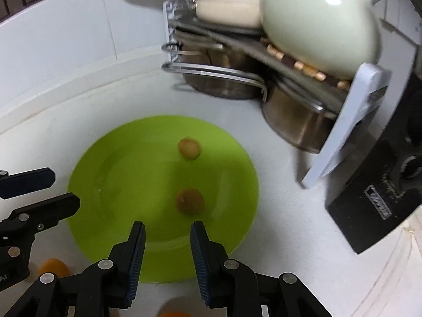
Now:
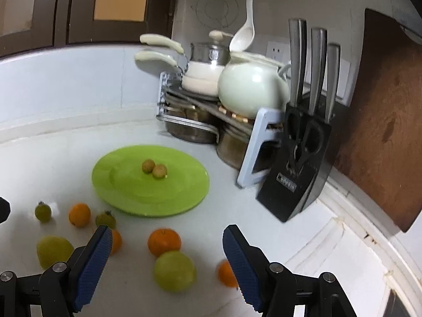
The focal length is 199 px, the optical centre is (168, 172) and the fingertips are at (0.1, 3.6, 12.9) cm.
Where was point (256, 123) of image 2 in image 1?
[354, 94]
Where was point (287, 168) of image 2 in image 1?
[385, 179]
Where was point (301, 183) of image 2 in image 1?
[399, 212]
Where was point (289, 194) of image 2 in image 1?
[377, 218]
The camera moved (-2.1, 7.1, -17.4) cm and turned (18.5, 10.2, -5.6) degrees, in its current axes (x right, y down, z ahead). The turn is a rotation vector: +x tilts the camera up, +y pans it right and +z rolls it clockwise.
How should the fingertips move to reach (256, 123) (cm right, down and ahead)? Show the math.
Match in image 1: (354, 94)
Lens distortion: too large to triangulate
Estimated depth ≈ 30.2 cm
Right of the camera ≈ 14.8 cm
Down from the camera ≈ -8.3 cm
Offset = (right, down, depth) − fingertips = (14.8, -8.3, 30.2) − (0.1, 3.6, 12.9) = (14.7, -11.9, 17.3) cm
Is that point where the fingertips would close? no
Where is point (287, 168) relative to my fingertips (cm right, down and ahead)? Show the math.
Match in image 1: (385, 179)
Lens distortion: too large to triangulate
Estimated depth ≈ 29.7 cm
Right of the camera ≈ 20.5 cm
Down from the camera ≈ -0.8 cm
Offset = (right, down, depth) − fingertips = (20.5, -0.8, 29.7) − (0.1, 3.6, 12.9) = (20.4, -4.4, 16.8) cm
Is that point where the fingertips would close? no
